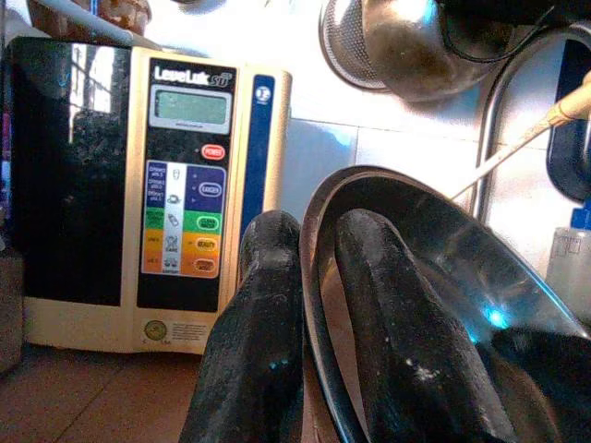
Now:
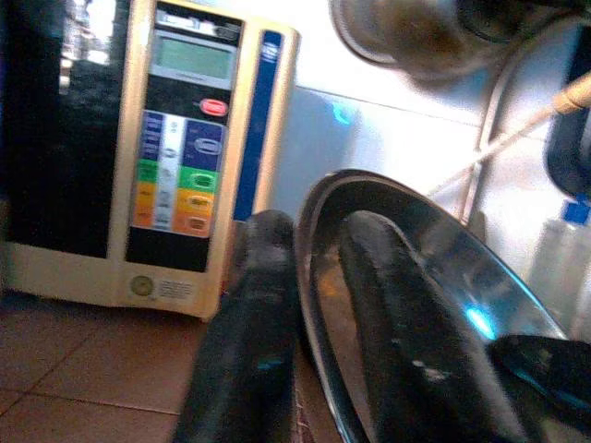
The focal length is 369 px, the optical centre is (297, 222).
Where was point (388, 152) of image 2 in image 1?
hidden
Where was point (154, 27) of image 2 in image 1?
[151, 82]
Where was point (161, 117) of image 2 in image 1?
[163, 166]
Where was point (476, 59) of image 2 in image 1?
[467, 80]
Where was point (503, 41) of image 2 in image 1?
[490, 61]
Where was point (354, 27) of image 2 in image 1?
[343, 57]
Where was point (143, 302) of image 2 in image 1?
[157, 346]
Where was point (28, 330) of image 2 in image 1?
[46, 384]
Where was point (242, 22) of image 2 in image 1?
[235, 70]
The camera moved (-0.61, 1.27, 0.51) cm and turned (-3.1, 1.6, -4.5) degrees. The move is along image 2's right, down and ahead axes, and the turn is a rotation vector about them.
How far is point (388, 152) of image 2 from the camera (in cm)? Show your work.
Match in image 1: hidden, so can't triangulate
Depth by eye ≈ 49.9 cm
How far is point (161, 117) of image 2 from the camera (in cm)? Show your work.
Match in image 1: (163, 166)
Lens distortion: small
Without the rotation = (163, 166) rotated by (3.1, -1.6, 4.5) degrees = (155, 134)
Shift in y = 134 − 117 = 17 px
Pixels from centre = 134 − 222 = -88 px
Depth = (focal length × move down − pixels from centre × move ahead) ÷ shift = (369 × 1.27 − (-88) × 0.51) ÷ 17 = (468.63 − (-44.88)) ÷ 17 = 513.51 ÷ 17 = 30.2 cm
